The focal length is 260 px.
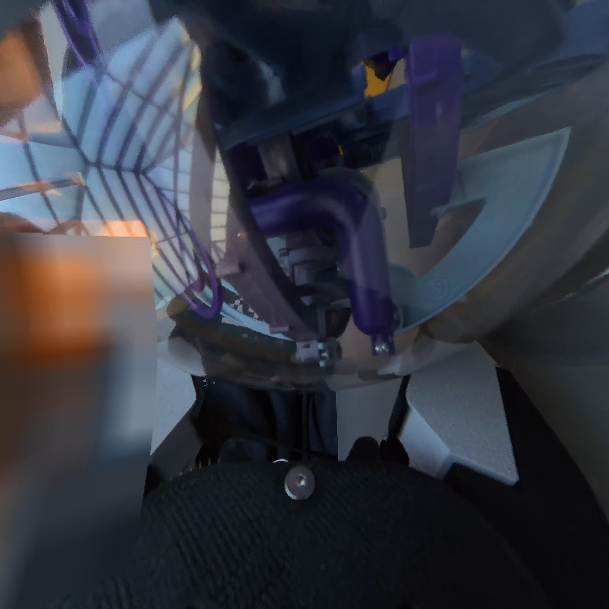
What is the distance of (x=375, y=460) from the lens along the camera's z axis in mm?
57

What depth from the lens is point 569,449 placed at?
0.079 meters

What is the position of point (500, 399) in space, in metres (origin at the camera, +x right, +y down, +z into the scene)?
(0.054, 0.026, 0.070)

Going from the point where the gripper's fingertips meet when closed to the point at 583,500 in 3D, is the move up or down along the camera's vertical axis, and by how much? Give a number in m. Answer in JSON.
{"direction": "down", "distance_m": 0.052}

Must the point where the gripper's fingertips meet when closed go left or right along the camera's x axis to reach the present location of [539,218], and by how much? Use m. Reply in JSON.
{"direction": "right", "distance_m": 0.048}

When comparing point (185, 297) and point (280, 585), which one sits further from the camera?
point (185, 297)

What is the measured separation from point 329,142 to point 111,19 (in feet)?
0.145

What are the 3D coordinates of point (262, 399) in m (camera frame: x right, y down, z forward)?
(-0.060, 0.137, 0.366)

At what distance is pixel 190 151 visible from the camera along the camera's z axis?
49mm

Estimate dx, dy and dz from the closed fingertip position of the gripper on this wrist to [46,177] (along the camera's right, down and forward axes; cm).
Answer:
(-5.3, -1.3, -10.0)

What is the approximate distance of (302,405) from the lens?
1.155 feet

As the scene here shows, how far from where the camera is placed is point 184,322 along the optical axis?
6.6 cm

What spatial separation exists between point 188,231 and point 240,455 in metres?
0.052

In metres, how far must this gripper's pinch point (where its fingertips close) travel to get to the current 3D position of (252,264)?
0.095

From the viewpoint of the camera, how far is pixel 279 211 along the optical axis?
0.052m

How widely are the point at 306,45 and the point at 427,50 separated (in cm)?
1.9

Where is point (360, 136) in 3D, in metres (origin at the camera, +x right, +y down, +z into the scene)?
(0.010, -0.030, 0.046)

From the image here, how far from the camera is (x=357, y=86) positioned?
42 mm

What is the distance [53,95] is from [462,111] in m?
0.073

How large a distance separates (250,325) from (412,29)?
6.1cm

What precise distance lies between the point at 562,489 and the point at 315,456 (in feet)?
0.950

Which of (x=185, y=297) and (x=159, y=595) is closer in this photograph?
(x=159, y=595)

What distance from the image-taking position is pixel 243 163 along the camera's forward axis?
0.051m

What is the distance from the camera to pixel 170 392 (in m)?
0.073
